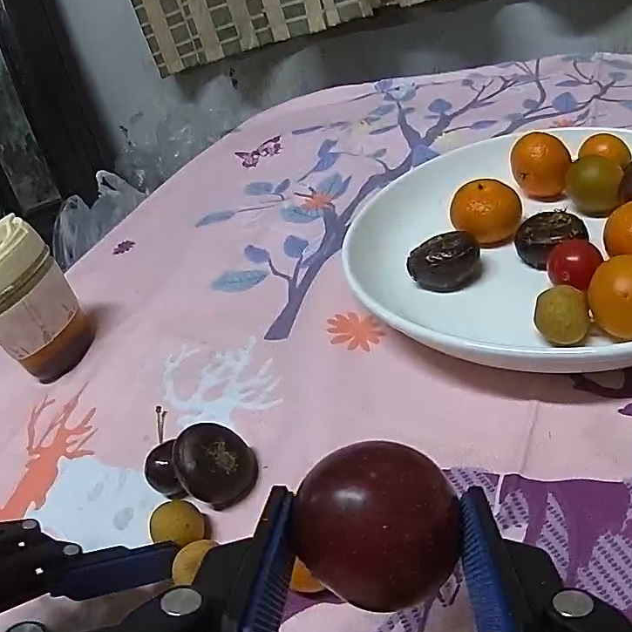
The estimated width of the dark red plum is 1.6 in.
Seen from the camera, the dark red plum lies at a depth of 4.3 in.
